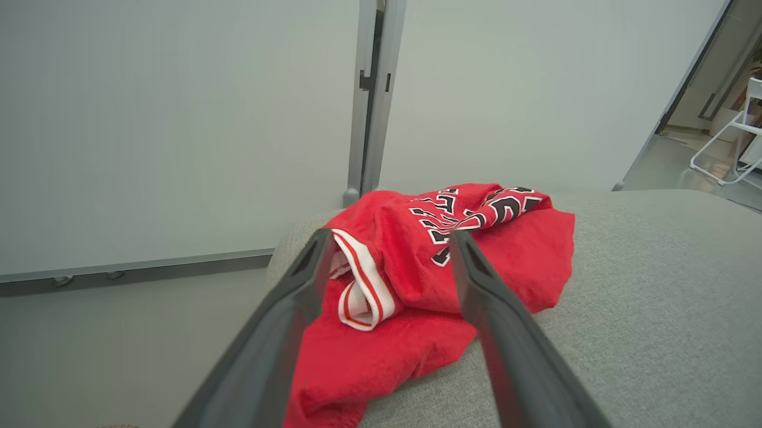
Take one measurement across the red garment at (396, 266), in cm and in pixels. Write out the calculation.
Actual size ~ 15.4 cm
Edge pixels: (357, 202), (454, 361)
Apparent size = sqrt((454 - 357)**2 + (361 - 202)**2) = 186 px
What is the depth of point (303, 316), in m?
0.082
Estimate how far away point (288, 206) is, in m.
0.672
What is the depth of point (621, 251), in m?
0.370
